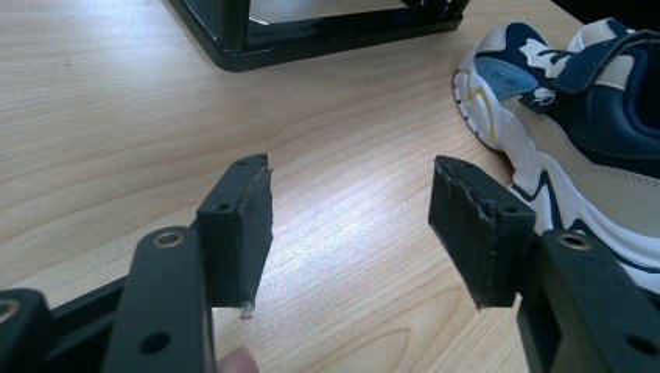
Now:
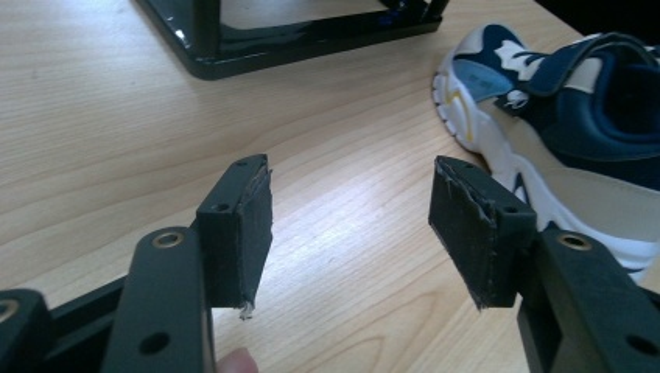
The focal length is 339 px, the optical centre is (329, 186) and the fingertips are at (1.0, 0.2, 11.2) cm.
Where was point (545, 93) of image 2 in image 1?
[574, 90]
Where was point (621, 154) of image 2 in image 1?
[656, 151]
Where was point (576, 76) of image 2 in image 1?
[607, 73]
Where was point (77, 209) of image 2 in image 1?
[111, 193]
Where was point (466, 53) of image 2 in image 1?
[489, 51]
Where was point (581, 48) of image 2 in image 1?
[612, 45]
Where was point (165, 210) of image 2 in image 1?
[194, 198]
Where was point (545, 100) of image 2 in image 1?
[573, 97]
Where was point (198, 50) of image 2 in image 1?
[225, 42]
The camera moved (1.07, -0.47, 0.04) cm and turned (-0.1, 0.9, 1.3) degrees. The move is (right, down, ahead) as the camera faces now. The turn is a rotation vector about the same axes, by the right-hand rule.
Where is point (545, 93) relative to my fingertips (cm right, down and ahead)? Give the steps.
Match in image 1: (574, 90)
Lens distortion: small
Corrected for the turn = (574, 90) rotated by (0.1, -0.9, -1.3) degrees = (564, 85)
Disparity in x = 564 - 545 = 19 px
Pixels from centre = 564 - 329 = 235 px
Depth = (focal length * move right - pixels from centre * move ahead) / disparity = (339 * 1.07 - 235 * 0.04) / 19 = (362.73 - 9.4) / 19 = 353.33 / 19 = 18.6 cm
Right of the camera ~ 12.0 cm
Down from the camera ~ -5.2 cm
From the fingertips = (right, down, depth) - fingertips = (12.0, -5.2, 18.6) - (1.0, 0.2, 11.2) = (11.0, -5.4, 7.4) cm
Between the fingers? no
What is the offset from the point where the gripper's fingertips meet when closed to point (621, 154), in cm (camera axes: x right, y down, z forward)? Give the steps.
Match in image 1: (656, 151)
Lens distortion: small
Corrected for the turn = (656, 151) rotated by (0.1, -0.9, -1.3) degrees = (645, 144)
Disparity in x = 645 - 621 = 24 px
Pixels from centre = 645 - 329 = 316 px
Depth = (focal length * move right - pixels from centre * move ahead) / disparity = (339 * 1.07 - 316 * 0.04) / 24 = (362.73 - 12.64) / 24 = 350.09 / 24 = 14.6 cm
Right of the camera = (x - centre x) * depth / focal length = (621 - 329) * 14.6 / 339 = 12.6 cm
Down from the camera = (y - centre y) * depth / focal length = (154 - 186) * 14.6 / 339 = -1.4 cm
From the fingertips = (right, down, depth) - fingertips = (12.6, -1.4, 14.6) - (1.0, 0.2, 11.2) = (11.6, -1.6, 3.4) cm
Between the fingers? no
